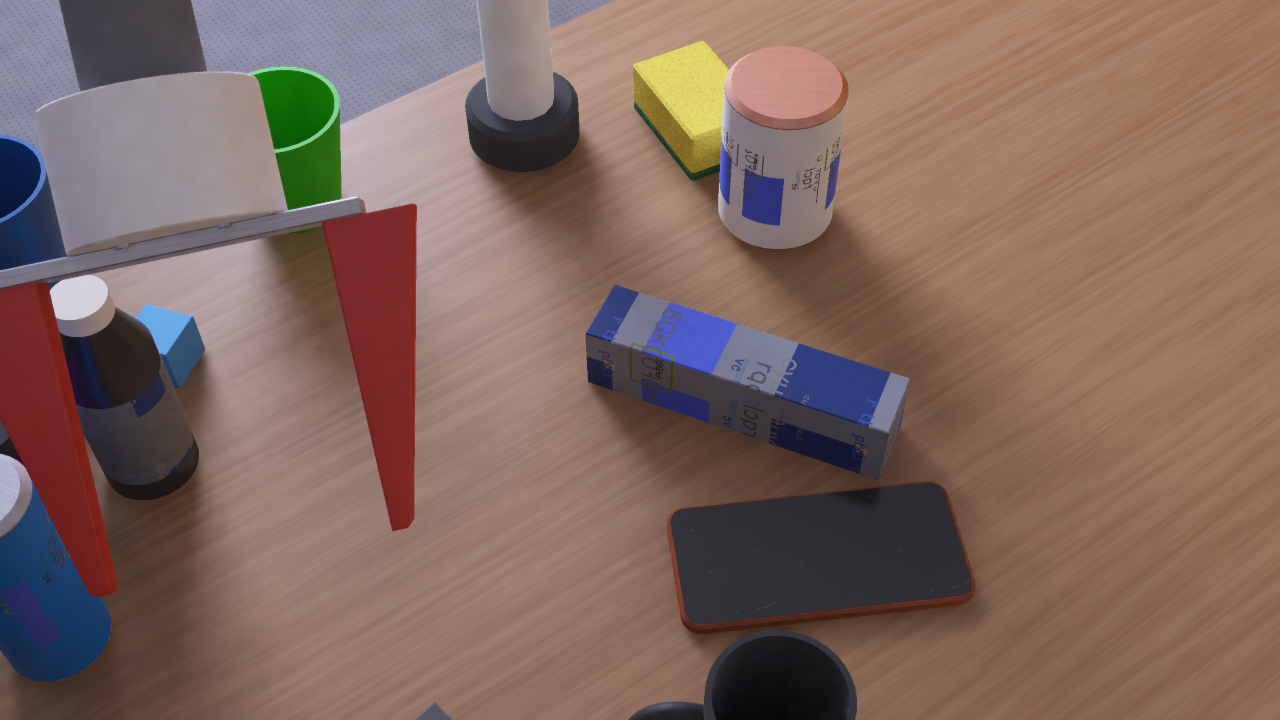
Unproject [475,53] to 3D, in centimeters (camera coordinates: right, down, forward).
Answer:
(-26.5, -49.4, 236.2)

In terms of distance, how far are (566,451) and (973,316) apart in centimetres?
26.6

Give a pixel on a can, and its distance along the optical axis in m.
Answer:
(781, 146), 0.860 m

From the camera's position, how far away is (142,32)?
0.472 metres

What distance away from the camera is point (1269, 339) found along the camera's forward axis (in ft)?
2.901

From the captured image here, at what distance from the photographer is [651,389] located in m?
0.846

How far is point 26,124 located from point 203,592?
1.717 metres

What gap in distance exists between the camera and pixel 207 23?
7.923 feet

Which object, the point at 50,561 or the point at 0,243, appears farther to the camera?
the point at 0,243

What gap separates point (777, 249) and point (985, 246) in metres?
0.134

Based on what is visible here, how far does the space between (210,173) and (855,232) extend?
552 millimetres

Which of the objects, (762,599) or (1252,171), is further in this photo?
(1252,171)

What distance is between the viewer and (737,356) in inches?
32.29

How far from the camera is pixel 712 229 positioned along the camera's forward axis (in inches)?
37.23

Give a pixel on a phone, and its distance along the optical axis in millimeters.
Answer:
(817,557), 781 millimeters

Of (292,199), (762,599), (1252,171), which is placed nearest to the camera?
(762,599)

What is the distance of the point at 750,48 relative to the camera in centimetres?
106.0

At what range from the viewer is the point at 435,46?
2.373 meters

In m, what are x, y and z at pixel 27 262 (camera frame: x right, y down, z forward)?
(-0.349, -0.055, 0.833)
